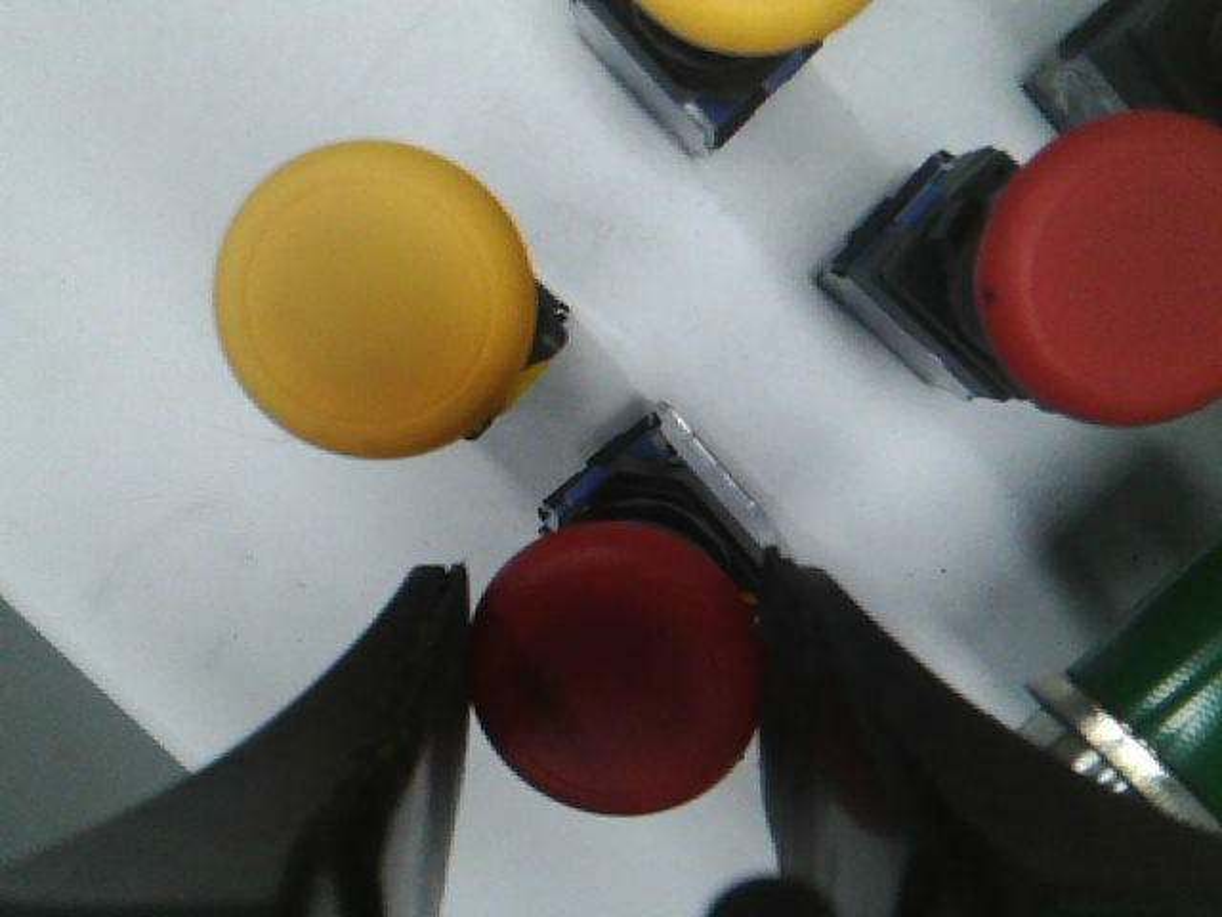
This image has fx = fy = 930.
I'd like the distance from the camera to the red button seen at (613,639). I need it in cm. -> Approximately 11.4 cm
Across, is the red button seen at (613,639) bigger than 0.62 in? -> Yep
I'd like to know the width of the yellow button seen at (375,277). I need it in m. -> Approximately 0.038 m
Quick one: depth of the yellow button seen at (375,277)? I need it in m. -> Approximately 0.110 m
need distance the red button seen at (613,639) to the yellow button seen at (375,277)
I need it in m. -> Approximately 0.052 m
